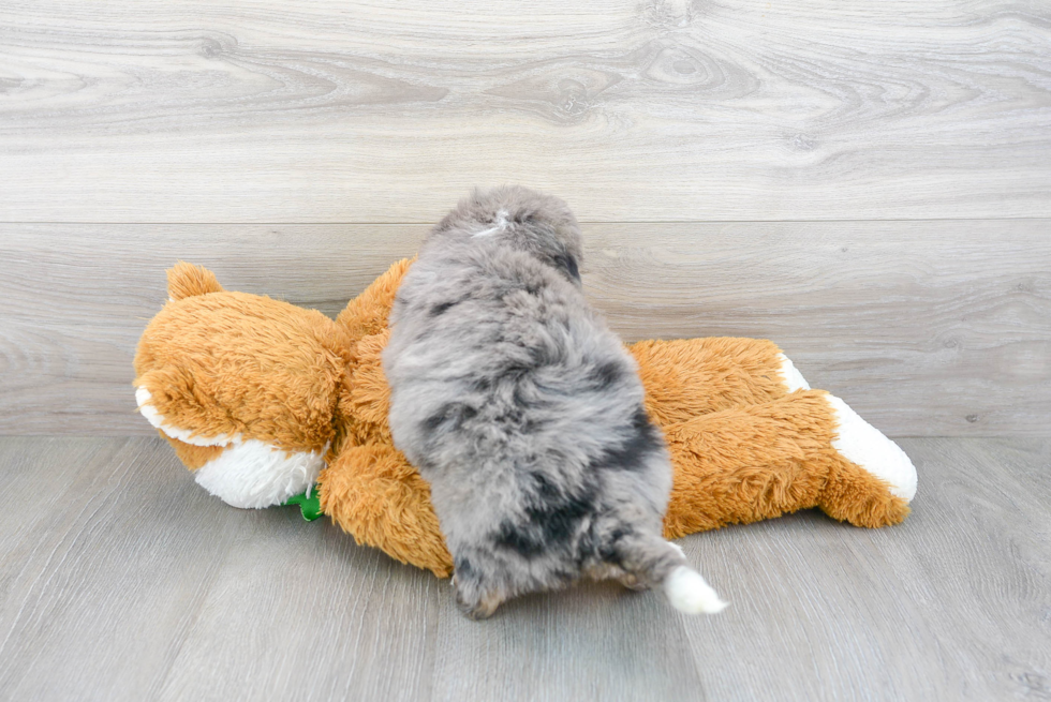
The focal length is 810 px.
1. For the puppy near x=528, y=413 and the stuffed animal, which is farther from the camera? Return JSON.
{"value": "stuffed animal"}
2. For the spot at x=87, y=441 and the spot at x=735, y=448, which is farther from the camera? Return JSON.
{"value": "spot at x=87, y=441"}
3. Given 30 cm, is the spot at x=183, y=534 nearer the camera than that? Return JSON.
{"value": false}
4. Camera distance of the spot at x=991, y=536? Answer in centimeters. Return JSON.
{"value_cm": 70}
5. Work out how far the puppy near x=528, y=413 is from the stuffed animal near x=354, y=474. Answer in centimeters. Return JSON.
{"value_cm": 17}
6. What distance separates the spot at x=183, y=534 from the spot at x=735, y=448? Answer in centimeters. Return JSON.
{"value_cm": 47}
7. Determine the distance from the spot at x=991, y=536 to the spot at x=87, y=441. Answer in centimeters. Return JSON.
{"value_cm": 87}
